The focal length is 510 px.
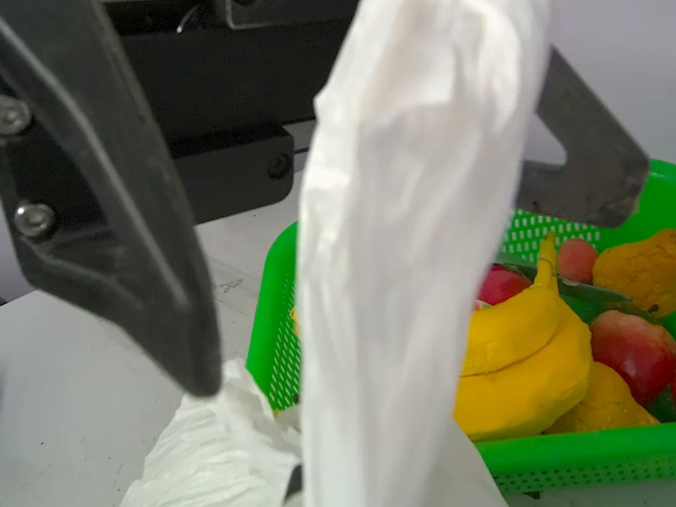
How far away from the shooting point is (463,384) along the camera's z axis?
12.50 inches

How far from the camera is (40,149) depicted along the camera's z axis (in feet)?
0.31

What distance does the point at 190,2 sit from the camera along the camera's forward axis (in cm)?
11.6

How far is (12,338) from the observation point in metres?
0.62

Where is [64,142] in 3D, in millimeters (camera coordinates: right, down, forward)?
(-40, -15, 70)

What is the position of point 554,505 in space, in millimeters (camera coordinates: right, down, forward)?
(143, 155, 362)

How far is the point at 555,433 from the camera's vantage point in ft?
1.08

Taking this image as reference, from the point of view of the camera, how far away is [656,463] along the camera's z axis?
327 millimetres

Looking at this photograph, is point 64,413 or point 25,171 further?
point 64,413

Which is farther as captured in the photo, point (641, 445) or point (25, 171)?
point (641, 445)

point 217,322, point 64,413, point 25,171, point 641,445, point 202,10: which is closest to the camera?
point 217,322

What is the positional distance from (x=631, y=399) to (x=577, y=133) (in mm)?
308

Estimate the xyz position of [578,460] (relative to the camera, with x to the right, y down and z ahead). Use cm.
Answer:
(12.8, 10.2, 28.8)

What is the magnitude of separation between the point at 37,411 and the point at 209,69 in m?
0.52

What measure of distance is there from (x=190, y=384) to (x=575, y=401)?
30.9cm

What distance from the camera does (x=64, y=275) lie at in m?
0.09

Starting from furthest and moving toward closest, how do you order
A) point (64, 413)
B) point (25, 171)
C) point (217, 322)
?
point (64, 413) > point (25, 171) > point (217, 322)

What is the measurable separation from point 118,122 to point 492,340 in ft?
0.94

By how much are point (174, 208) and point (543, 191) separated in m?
0.08

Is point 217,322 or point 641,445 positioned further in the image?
point 641,445

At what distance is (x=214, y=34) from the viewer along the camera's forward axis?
0.12 m

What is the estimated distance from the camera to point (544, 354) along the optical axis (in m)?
0.32
